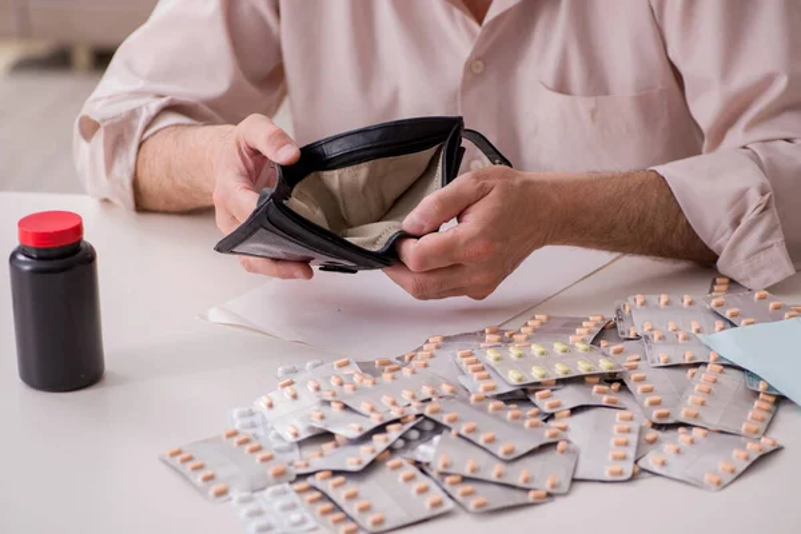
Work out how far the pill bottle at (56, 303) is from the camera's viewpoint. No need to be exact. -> 0.98 m
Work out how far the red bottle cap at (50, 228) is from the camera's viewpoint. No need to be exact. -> 0.97 m
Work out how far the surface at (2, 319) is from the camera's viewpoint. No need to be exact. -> 1.11 m
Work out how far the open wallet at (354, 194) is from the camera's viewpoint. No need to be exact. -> 1.16 m
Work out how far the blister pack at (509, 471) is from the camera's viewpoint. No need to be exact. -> 0.93 m
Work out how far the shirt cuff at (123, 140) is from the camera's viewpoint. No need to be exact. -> 1.32 m
